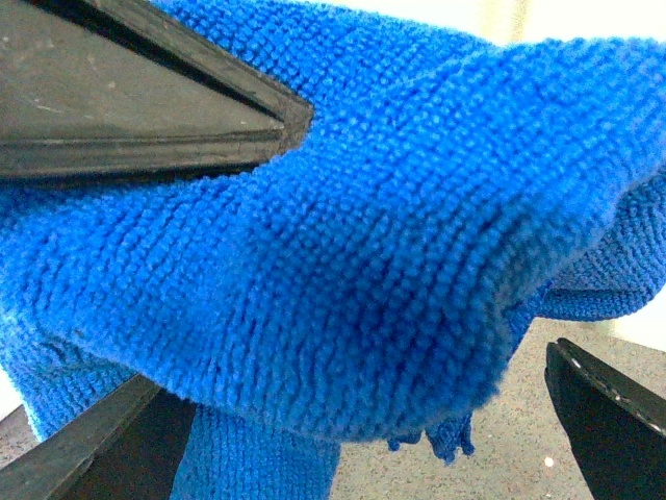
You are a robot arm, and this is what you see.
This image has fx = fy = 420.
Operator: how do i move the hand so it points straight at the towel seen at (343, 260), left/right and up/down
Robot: 0.2 inches left / 1.5 inches up
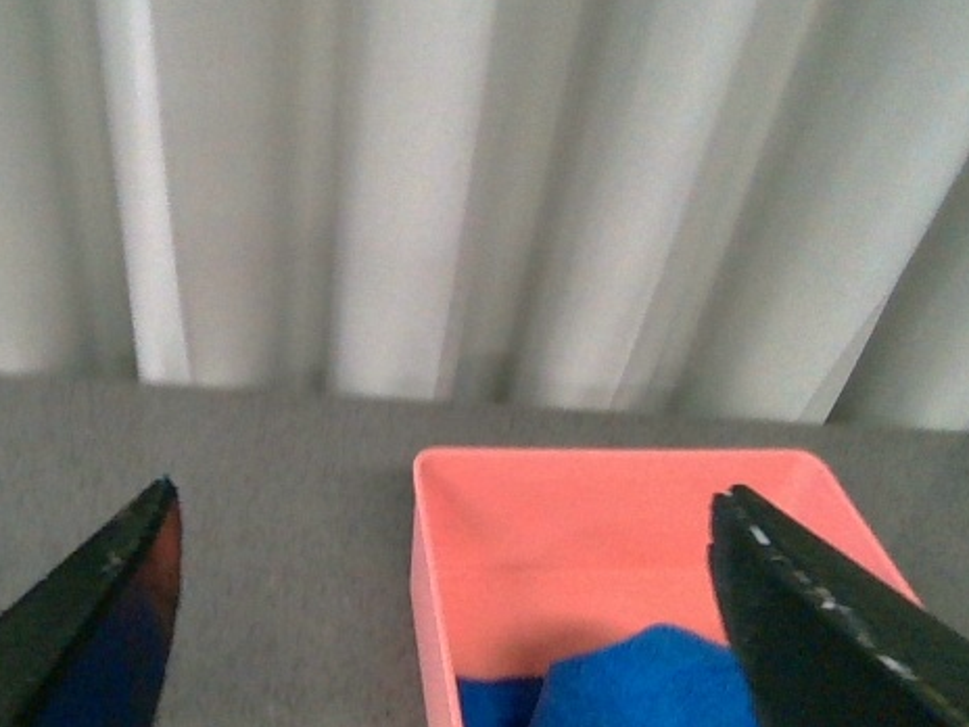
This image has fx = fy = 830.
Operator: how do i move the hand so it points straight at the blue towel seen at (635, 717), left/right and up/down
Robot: 4.5 inches right / 10.7 inches down
